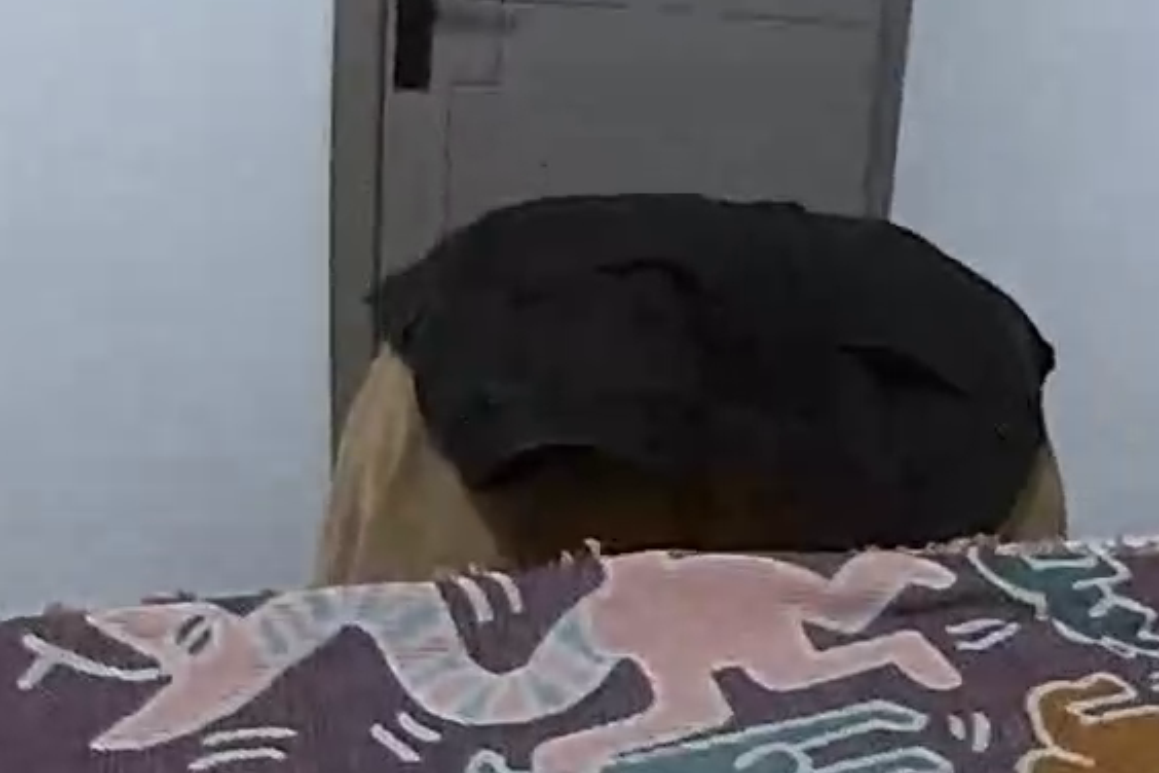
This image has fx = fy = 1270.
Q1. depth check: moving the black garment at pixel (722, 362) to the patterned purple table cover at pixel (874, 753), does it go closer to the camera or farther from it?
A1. Closer

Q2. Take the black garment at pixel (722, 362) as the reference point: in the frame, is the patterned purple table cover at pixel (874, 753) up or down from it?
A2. Down

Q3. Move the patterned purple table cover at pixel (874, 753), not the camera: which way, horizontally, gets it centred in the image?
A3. Left

